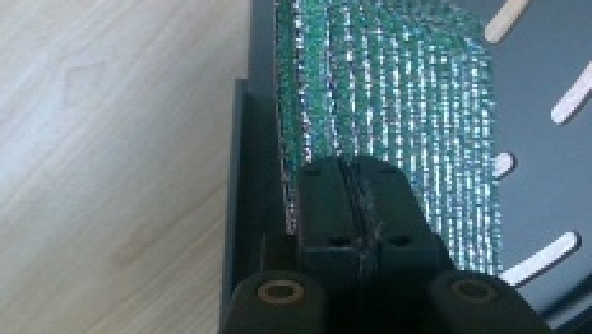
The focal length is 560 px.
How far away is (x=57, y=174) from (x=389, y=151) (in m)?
0.131

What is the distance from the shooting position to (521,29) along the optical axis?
211 mm

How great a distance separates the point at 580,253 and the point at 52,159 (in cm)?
20.5

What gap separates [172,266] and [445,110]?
11.6cm

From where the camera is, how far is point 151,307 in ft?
0.690

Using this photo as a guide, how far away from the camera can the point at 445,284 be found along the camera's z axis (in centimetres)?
7.5

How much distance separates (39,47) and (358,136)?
0.449ft

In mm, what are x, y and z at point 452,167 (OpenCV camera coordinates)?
(46, 0, 164)

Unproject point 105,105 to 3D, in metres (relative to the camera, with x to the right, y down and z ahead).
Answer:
(-0.071, -0.023, 0.208)

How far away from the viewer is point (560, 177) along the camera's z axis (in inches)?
8.37

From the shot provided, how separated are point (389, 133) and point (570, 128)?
0.106 meters

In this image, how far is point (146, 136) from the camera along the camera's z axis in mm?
209

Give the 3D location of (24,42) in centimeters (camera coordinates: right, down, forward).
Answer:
(-10.1, -4.6, 20.6)

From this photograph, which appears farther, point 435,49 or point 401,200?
point 435,49

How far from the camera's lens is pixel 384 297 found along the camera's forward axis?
0.268 ft

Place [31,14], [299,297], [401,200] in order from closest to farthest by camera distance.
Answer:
1. [299,297]
2. [401,200]
3. [31,14]

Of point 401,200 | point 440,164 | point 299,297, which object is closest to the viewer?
point 299,297

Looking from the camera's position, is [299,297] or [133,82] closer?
[299,297]

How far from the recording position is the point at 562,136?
0.212 meters

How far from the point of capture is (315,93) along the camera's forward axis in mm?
126

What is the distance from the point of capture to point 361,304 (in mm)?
82

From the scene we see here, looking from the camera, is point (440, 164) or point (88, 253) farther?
point (88, 253)

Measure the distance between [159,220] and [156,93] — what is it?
4.8 cm
